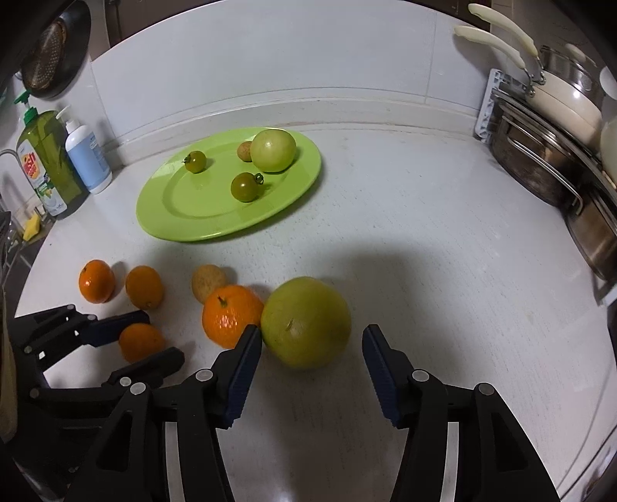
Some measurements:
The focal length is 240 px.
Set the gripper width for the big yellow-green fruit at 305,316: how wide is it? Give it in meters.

about 0.046 meters

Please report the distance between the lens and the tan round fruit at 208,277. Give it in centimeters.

about 15.1 centimeters

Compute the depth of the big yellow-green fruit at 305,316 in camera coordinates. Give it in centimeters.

about 10.6 centimeters

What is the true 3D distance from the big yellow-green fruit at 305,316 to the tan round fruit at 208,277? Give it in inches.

about 3.2 inches

